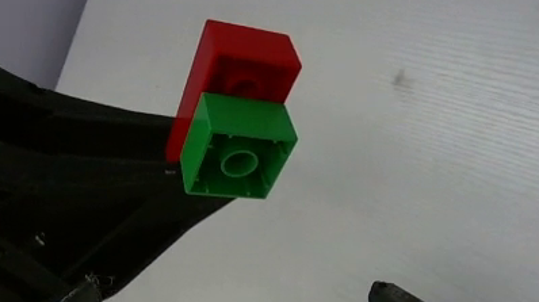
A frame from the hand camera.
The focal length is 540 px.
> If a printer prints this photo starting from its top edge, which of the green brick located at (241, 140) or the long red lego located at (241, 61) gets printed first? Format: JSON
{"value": "the long red lego"}
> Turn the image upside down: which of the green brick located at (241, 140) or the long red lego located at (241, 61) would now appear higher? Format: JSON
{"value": "the green brick"}
